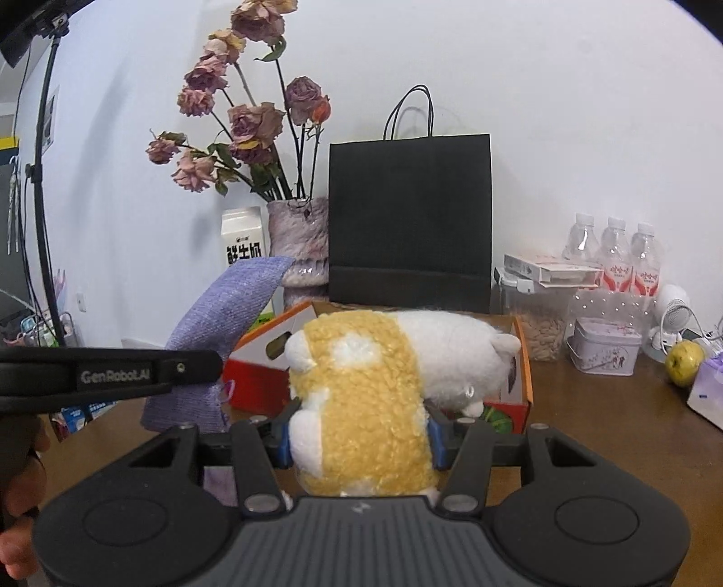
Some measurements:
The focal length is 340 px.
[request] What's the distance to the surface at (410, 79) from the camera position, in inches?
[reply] 18.6 inches
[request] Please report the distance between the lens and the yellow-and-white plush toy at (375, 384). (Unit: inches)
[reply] 4.6 inches
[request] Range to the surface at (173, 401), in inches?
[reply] 6.6 inches
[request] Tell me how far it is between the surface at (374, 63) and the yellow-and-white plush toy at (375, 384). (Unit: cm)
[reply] 61.7 centimeters
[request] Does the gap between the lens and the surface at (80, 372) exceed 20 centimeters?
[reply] No
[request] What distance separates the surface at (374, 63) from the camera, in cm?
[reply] 47.7 centimeters
